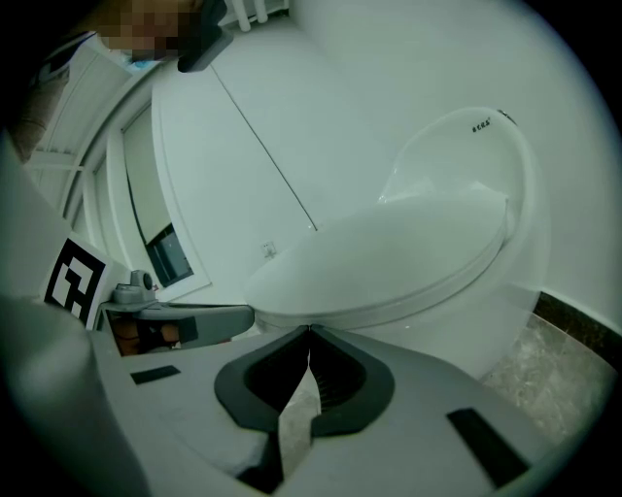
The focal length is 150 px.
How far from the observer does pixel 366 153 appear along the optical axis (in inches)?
33.68

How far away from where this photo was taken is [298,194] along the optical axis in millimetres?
904

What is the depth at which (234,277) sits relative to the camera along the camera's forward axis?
3.296ft

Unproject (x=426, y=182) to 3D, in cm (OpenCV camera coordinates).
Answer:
(30.4, -17.3, 30.7)

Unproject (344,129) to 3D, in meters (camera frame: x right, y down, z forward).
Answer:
(0.230, -0.809, 0.818)

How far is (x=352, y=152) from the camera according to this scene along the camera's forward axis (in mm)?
855

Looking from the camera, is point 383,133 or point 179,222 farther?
point 179,222

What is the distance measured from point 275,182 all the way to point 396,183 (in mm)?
727

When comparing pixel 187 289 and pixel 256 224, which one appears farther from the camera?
pixel 187 289

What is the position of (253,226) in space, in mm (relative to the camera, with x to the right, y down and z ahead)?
(-382, -147, 933)

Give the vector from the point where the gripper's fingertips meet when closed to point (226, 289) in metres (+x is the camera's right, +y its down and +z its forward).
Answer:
(-0.641, 0.266, 0.919)

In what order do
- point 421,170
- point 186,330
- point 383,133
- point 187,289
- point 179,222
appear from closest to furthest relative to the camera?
point 186,330 → point 421,170 → point 383,133 → point 179,222 → point 187,289

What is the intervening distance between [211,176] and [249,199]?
13.58 inches

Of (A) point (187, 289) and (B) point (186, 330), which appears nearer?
(B) point (186, 330)

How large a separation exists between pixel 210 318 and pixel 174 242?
1.864m

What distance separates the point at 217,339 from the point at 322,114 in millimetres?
1226

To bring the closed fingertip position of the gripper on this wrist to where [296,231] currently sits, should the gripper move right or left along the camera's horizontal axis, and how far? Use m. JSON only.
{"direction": "left", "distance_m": 0.082}

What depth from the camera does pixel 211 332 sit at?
0.336 feet

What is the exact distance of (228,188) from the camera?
871 mm

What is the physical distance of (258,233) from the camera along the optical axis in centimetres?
94.4

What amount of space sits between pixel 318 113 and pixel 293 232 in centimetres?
85.4

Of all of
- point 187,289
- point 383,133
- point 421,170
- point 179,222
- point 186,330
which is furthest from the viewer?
point 187,289

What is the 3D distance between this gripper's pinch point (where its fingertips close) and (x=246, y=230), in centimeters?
94.9

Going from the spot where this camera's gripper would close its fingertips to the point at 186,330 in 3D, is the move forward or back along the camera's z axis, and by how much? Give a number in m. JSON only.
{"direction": "back", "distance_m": 0.019}

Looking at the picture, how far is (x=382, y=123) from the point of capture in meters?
0.684

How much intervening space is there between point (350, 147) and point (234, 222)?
93.2 centimetres

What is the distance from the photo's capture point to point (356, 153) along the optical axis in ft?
2.808
